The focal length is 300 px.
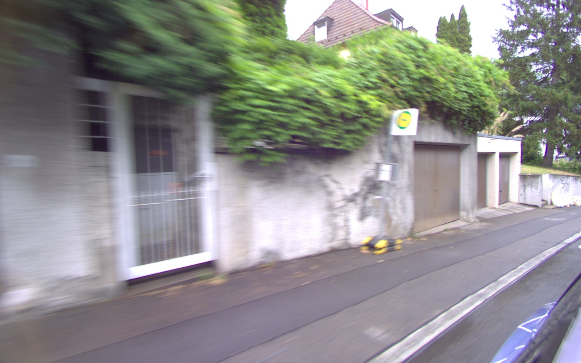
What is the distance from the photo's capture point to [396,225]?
674 cm

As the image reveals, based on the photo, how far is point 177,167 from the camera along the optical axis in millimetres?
5528

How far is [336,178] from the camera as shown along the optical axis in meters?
5.46

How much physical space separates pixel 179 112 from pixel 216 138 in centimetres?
58

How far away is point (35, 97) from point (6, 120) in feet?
0.95

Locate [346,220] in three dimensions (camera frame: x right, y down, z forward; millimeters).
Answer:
(1133, 768, 5634)

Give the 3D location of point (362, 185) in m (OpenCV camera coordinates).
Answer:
(1.49, 0.15, 5.94)

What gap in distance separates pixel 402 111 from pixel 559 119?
80.8 feet

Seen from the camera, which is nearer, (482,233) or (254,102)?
(254,102)

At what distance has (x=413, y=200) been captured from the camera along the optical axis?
282 inches

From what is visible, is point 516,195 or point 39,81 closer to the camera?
point 39,81

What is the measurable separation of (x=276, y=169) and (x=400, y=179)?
3627mm

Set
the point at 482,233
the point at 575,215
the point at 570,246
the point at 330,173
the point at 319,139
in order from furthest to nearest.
the point at 575,215 > the point at 482,233 > the point at 570,246 > the point at 330,173 > the point at 319,139

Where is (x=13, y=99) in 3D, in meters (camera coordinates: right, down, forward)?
(-2.39, -0.67, 2.64)

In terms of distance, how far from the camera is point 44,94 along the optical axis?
278cm

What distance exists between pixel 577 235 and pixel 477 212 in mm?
2349

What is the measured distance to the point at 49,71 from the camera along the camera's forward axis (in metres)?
2.79

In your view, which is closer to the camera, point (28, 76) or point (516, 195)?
point (28, 76)

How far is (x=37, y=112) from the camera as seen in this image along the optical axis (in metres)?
2.76

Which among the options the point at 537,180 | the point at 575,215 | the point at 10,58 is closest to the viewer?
the point at 10,58

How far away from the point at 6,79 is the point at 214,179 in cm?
221

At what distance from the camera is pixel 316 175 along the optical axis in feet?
16.9

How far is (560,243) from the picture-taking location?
7066 millimetres
